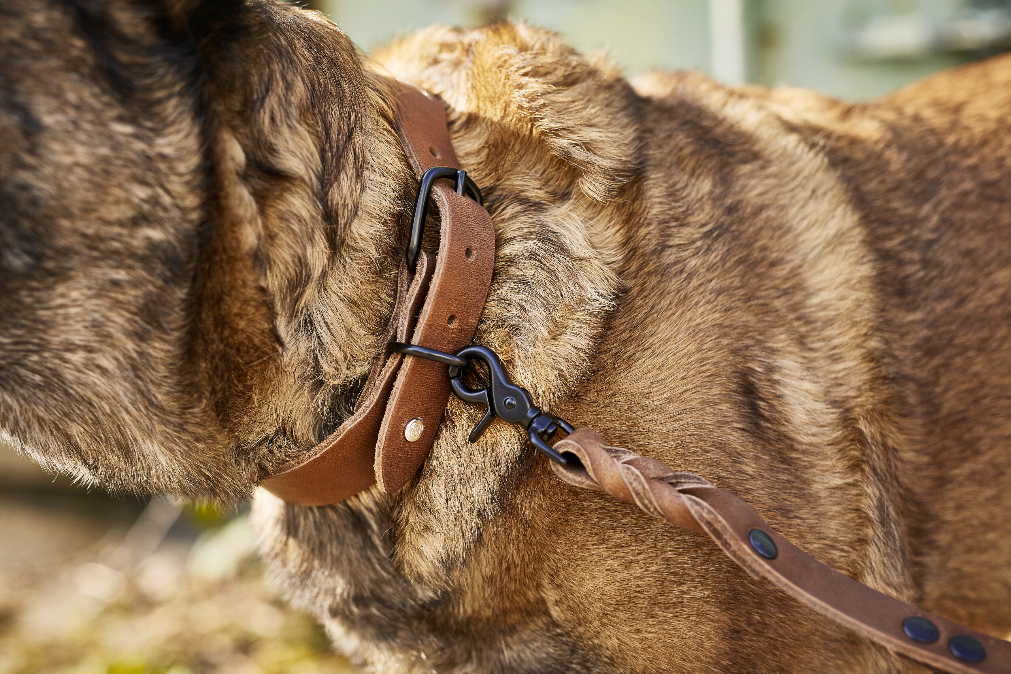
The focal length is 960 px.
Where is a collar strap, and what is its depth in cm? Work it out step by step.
Location: (439, 327)
Opposite edges: (357, 491), (442, 106)
Size in the image = √((442 − 357)² + (491 − 106)²) = 394 px
True size ≈ 16.5 cm
Depth = focal length × true size ÷ size in the image = 960 × 16.5 ÷ 394 = 40.2 cm
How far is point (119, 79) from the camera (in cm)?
36.2
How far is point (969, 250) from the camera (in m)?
0.483
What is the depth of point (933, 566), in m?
0.486
